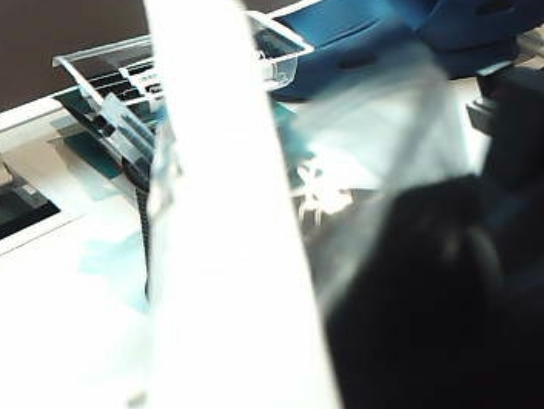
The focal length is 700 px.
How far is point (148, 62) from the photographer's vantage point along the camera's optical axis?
543mm

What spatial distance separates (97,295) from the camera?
432 mm

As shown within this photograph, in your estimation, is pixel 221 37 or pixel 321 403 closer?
pixel 321 403

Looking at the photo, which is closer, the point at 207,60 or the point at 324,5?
the point at 207,60

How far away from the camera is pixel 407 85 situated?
2.097 feet

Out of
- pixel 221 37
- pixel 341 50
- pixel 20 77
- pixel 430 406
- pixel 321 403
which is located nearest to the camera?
pixel 321 403

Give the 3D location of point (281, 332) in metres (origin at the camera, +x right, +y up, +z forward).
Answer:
(0.001, -0.014, 0.075)

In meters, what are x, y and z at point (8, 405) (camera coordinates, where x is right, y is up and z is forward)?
(-0.139, -0.106, 0.366)

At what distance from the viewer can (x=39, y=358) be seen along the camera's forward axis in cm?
39.1

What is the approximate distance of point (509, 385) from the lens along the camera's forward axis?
0.141m

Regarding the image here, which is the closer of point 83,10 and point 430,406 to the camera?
point 430,406

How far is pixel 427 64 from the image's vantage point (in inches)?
25.37

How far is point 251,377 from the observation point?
71 mm

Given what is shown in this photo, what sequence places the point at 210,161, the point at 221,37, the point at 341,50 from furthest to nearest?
1. the point at 341,50
2. the point at 221,37
3. the point at 210,161

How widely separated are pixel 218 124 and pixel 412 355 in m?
0.073

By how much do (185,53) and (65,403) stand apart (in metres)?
0.301

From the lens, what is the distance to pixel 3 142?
0.582 m

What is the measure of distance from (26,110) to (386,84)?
12.86 inches

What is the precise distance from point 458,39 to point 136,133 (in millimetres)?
376

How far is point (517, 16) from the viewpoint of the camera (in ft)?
2.143

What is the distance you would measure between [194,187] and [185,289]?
0.017 metres

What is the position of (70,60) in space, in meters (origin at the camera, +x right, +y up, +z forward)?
(-0.150, 0.107, 0.508)

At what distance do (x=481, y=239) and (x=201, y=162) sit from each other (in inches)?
3.27
